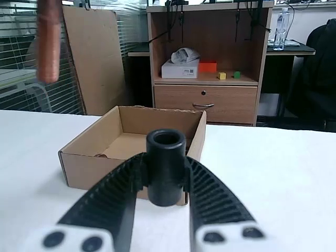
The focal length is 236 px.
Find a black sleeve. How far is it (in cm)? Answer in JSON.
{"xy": [166, 167], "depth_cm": 11.3}
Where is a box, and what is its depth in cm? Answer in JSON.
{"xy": [124, 137], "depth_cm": 41.2}
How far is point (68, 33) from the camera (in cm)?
111.0
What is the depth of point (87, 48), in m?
1.25
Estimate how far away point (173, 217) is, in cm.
24.9
